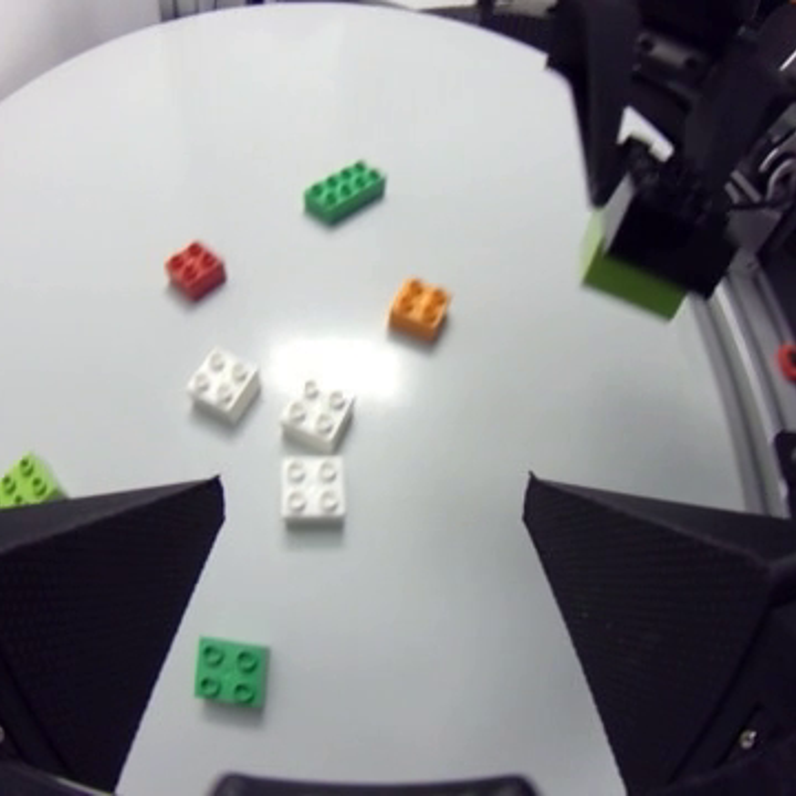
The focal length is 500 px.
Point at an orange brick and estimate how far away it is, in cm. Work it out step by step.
Pixel: (421, 301)
Endpoints: (409, 335), (427, 283)
Span in the image = √((427 − 409)² + (335 − 283)²) = 55 px
Physical span ≈ 3.7 cm
Distance = focal length × physical span / span in the image = 500 × 3.7 / 55 = 33.6 cm
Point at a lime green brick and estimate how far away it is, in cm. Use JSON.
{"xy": [27, 487], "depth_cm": 22.7}
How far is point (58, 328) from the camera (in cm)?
31.0
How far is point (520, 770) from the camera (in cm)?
18.2
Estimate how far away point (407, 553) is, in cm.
24.7
